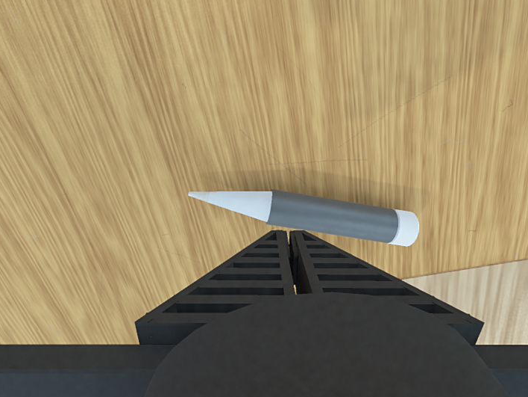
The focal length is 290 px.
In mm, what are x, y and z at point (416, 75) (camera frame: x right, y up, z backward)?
(71, 57, -134)

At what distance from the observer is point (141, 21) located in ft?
0.41

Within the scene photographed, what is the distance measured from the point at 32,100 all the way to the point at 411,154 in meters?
0.19

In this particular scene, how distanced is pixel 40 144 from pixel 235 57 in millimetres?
106

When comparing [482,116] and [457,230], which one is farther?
[457,230]

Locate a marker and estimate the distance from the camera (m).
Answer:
[320, 214], 0.142 m

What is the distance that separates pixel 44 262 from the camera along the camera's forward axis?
17.2 centimetres

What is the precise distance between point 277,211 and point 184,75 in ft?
0.25

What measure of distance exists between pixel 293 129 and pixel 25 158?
0.447 ft

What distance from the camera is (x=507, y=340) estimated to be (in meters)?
0.20

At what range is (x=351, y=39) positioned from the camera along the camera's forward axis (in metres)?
0.13

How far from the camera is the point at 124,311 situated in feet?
0.61

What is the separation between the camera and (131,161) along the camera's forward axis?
14.9 centimetres

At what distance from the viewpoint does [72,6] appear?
0.12 m

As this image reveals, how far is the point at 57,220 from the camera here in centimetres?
16.2

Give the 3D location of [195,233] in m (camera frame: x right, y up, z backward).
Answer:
(-0.039, -0.020, -0.166)

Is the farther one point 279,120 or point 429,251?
point 429,251

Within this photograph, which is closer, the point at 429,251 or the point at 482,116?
the point at 482,116
